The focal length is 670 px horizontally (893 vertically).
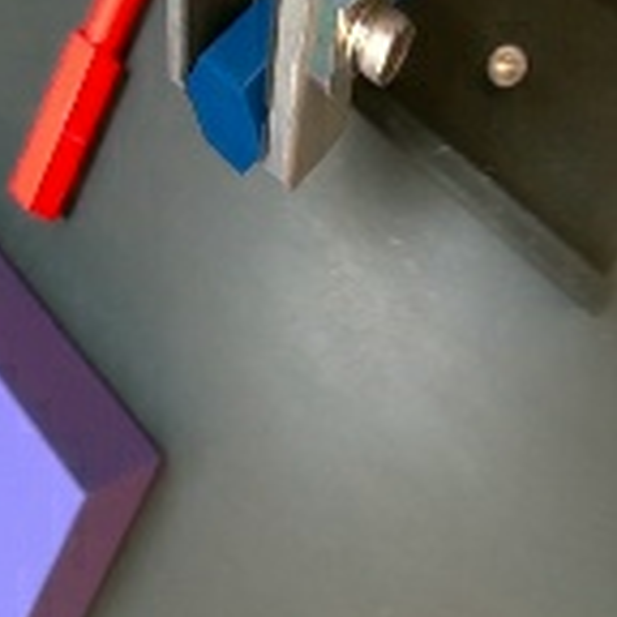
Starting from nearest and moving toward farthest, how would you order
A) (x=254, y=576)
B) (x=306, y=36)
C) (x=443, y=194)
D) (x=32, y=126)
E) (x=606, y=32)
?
(x=306, y=36) → (x=606, y=32) → (x=443, y=194) → (x=254, y=576) → (x=32, y=126)

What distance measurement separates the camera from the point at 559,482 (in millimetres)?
218

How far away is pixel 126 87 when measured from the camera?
259 millimetres

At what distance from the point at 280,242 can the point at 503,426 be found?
0.085 metres

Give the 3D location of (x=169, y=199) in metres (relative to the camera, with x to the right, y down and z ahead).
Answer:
(-0.054, -0.032, 0.254)

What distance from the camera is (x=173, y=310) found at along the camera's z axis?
0.254 meters

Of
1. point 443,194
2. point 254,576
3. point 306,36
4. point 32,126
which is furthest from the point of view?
point 32,126

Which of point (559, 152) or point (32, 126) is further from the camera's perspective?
point (32, 126)

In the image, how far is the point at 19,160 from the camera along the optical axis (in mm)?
275

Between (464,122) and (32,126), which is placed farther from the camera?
(32,126)

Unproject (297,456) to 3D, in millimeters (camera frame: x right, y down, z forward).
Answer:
(-4, 39, 241)

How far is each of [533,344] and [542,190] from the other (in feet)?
0.117

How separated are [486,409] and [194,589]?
0.381 ft

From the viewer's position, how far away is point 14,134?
275 mm

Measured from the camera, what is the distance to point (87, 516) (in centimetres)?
21.4

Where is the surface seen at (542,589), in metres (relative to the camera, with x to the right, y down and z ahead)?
(0.069, 0.063, 0.220)

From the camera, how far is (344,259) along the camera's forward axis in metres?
0.235

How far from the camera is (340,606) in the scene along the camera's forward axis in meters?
0.238

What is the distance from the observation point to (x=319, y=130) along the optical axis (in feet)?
0.456

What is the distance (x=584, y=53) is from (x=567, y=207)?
0.113 feet

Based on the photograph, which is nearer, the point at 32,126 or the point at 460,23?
the point at 460,23

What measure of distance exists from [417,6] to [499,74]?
3.2cm

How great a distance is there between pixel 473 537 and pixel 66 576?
0.438 feet
